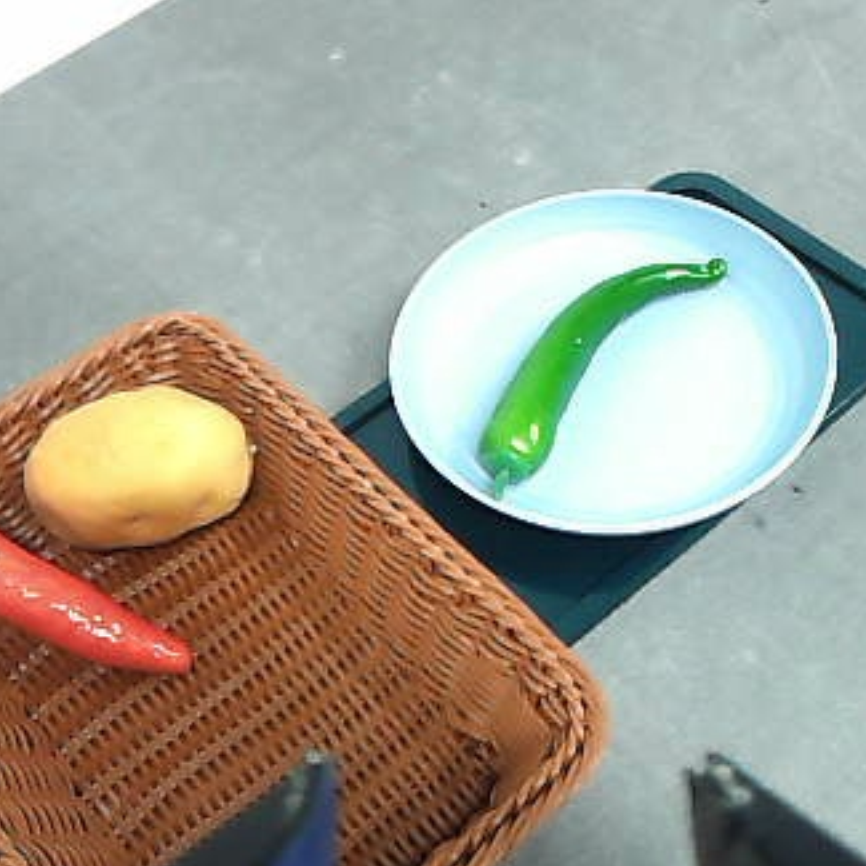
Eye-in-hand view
As a shutter curtain closes across the frame starting from the right, which is hidden last, the green pepper at pixel (515,443) or the basket weave at pixel (350,632)?
A: the basket weave B: the green pepper
=> A
If the photo is flipped horizontally, on which side of the basket weave at pixel (350,632) would the green pepper at pixel (515,443) appear: right or left?
A: right B: left
=> B
Suppose the wrist-camera picture is spun 180 degrees. Of the basket weave at pixel (350,632) or the green pepper at pixel (515,443), which ends up closer to the image's top?
A: the green pepper B: the basket weave
=> B
